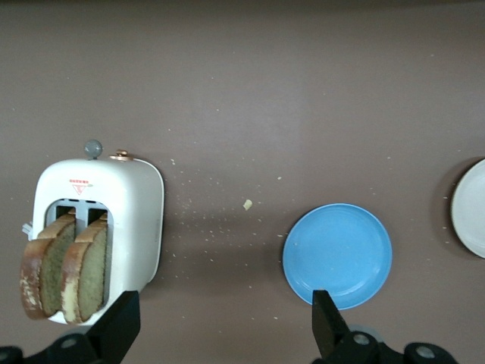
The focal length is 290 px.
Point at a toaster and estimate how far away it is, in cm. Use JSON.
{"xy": [120, 185], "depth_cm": 37.6}
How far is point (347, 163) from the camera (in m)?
0.539
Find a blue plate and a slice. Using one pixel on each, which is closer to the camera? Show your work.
Blue plate: pixel (337, 250), depth ≈ 54.6 cm
Slice: pixel (83, 265), depth ≈ 31.9 cm
Compare the depths: 31.9 < 54.6
Answer: slice
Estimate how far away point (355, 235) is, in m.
0.543
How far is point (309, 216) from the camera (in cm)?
53.6
